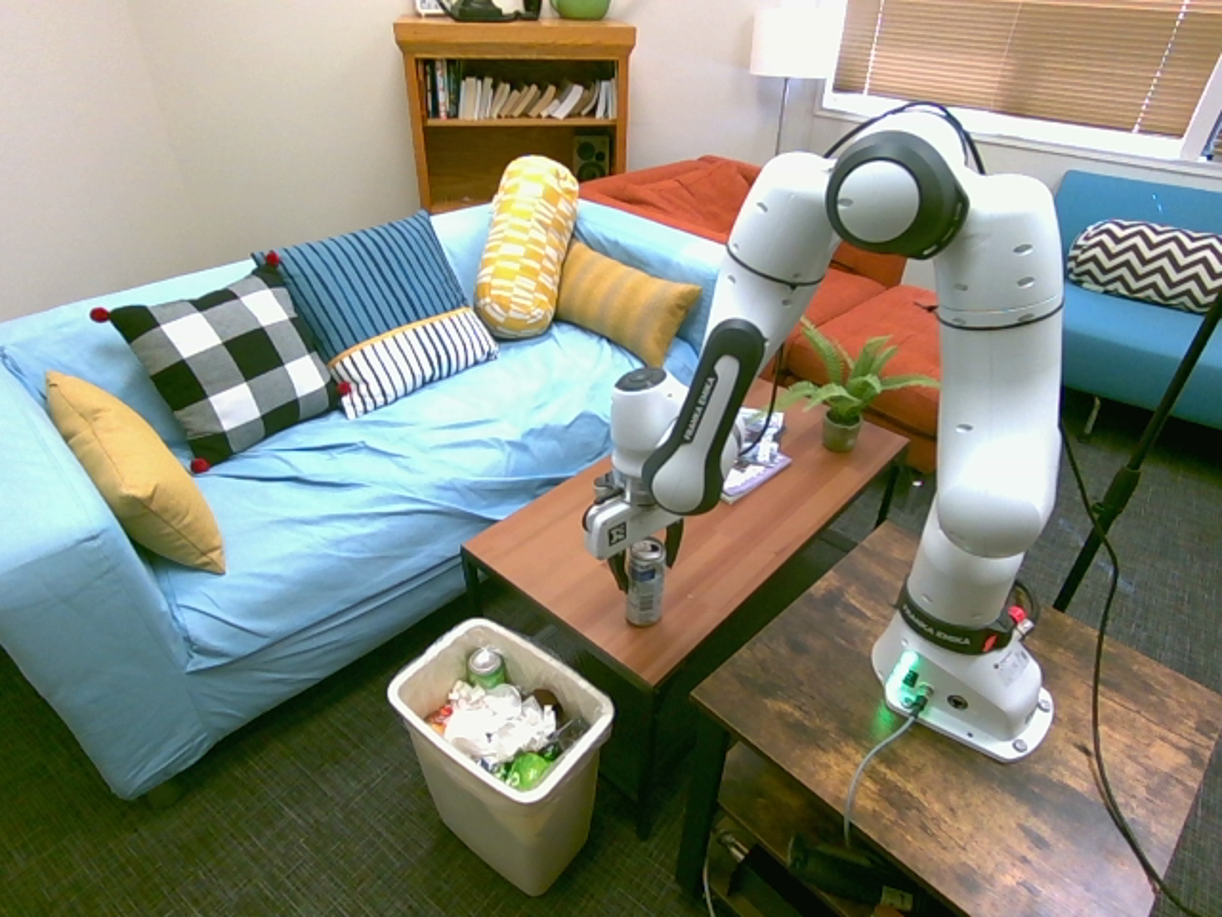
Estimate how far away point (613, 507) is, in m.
1.038
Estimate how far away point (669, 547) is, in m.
1.161
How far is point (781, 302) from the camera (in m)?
0.798
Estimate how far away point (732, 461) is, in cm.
92.7
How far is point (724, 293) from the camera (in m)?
0.819
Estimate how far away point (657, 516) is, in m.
1.091
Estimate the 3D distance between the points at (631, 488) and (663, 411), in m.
0.123
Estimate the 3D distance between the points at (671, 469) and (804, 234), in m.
0.296
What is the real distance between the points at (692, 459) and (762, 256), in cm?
23.6
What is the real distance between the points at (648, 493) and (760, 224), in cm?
39.8
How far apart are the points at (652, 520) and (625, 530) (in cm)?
4.8
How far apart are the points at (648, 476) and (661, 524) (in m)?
0.205
